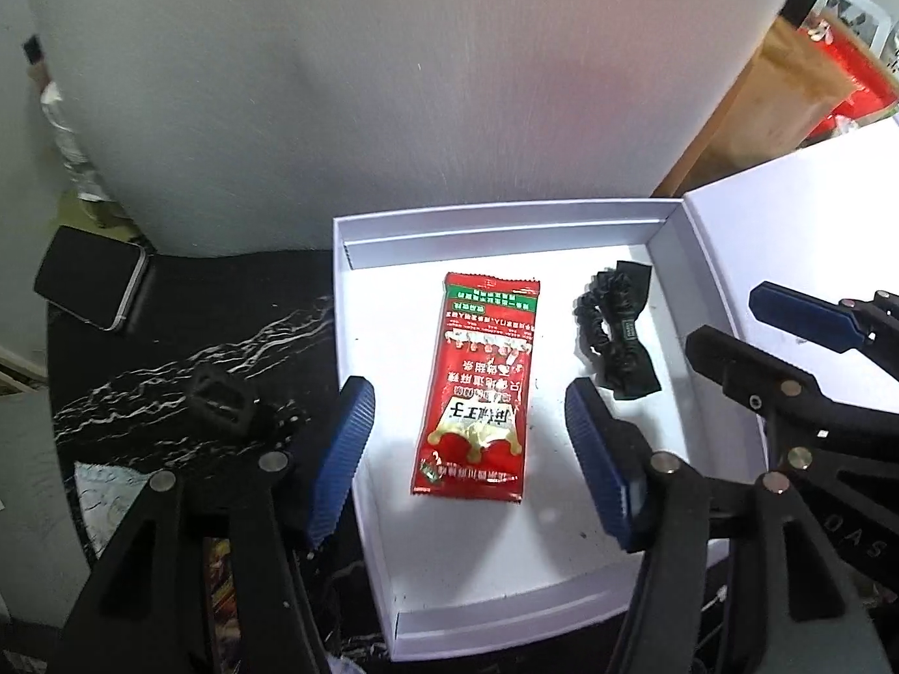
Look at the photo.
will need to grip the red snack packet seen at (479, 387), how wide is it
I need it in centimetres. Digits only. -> 5.9
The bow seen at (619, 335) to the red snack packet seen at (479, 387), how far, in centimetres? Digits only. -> 9.3
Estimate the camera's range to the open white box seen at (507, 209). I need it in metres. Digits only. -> 0.237
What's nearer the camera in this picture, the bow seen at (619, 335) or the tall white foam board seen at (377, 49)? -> tall white foam board
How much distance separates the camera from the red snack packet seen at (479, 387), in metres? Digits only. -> 0.233
